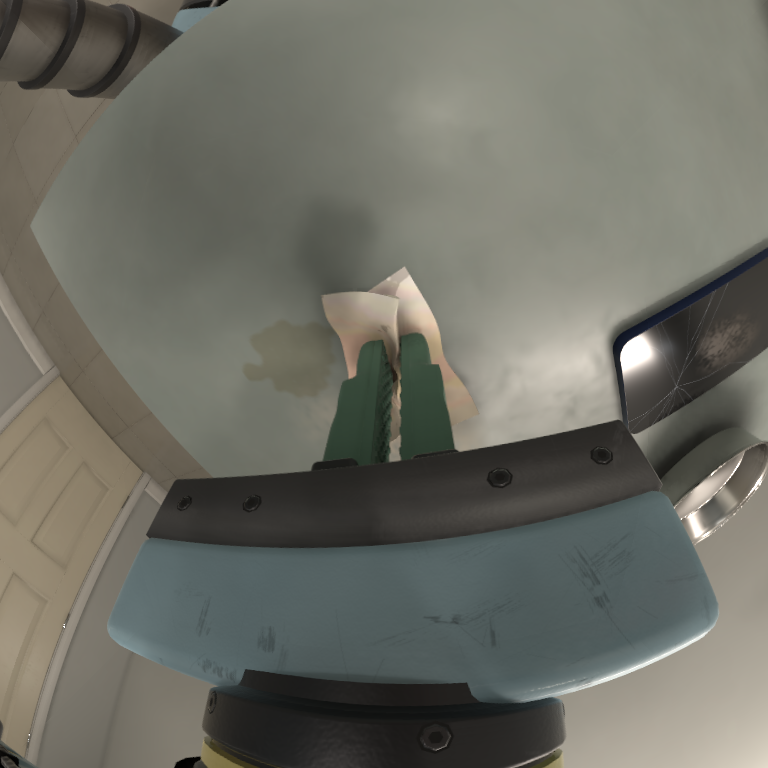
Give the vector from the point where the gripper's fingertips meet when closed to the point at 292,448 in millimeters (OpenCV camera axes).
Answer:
(-59, 50, 38)

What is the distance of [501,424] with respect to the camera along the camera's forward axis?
174 millimetres

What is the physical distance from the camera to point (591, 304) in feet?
0.44

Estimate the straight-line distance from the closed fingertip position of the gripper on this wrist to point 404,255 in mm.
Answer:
46

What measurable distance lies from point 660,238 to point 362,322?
0.15m

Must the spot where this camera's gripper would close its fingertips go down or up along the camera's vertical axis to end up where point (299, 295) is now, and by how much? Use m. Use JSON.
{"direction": "up", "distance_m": 0.025}

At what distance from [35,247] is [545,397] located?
6.469 ft

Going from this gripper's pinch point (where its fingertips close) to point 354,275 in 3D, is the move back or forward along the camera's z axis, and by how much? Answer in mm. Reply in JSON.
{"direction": "back", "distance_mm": 19}

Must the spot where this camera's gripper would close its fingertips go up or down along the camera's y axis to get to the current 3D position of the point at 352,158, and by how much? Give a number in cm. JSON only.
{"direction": "up", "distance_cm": 7.1}

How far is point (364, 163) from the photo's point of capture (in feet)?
0.35

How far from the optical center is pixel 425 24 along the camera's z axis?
73 millimetres

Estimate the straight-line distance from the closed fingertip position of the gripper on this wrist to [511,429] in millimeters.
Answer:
78

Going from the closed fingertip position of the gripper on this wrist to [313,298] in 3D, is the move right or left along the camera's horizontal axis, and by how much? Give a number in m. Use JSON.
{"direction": "left", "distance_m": 0.036}

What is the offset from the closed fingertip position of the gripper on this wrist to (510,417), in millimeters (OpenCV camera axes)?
(62, 30, 20)

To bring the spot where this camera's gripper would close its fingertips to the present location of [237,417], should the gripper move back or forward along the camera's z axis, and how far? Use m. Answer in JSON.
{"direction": "forward", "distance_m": 0.026}

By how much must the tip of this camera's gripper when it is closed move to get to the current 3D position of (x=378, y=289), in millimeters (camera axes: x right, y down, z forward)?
(-8, -26, -16)

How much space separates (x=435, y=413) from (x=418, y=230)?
0.238 ft

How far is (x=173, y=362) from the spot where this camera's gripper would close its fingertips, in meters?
0.12

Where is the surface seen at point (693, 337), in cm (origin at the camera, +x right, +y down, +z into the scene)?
(16.9, -2.5, 12.9)

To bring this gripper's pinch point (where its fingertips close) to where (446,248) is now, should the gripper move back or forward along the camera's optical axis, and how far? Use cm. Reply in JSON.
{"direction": "back", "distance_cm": 2.7}
